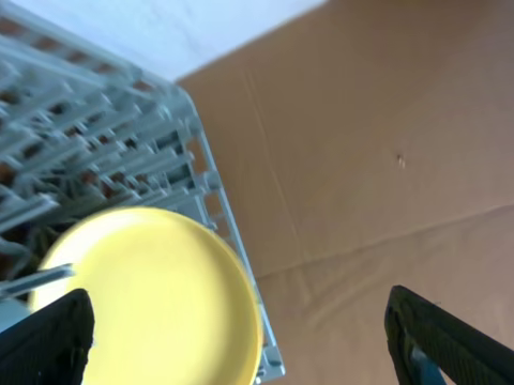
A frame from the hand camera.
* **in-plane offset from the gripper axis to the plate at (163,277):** 6.8 cm to the left, 14.6 cm down
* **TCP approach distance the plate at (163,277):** 20.0 cm
